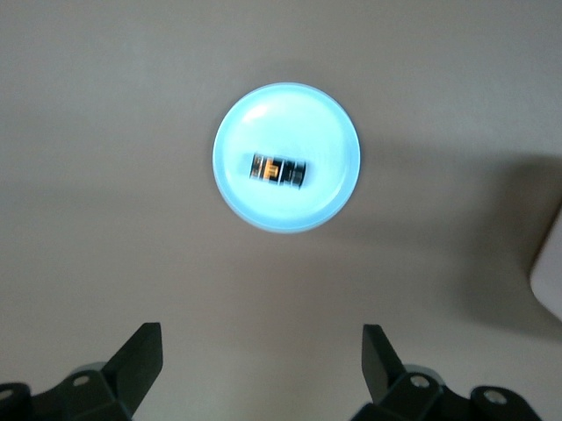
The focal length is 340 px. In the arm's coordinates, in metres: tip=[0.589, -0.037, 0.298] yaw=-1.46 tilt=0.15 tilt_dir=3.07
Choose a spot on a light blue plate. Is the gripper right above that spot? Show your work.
Light blue plate: at (285, 120)
Spot straight below the gripper: (281, 208)
Gap right in the image ≈ 0.008 m
Gap up in the image ≈ 0.114 m
Image right, in the arm's axes = (cos(yaw), sin(yaw)) = (cos(-1.46), sin(-1.46)) = (0.111, -0.994)
Image up, in the arm's axes = (-sin(yaw), cos(yaw)) = (0.994, 0.111)
Move = gap right × image right + gap up × image up = 0.008 × (0.111, -0.994) + 0.114 × (0.994, 0.111) = (0.114, 0.005) m
New position = tip + move = (0.589, -0.037) + (0.114, 0.005) = (0.703, -0.032) m
Length of the move = √(0.114² + 0.005²) = 0.114 m
Lined up (within 0.02 m)? 0.114 ≥ 0.02, so no
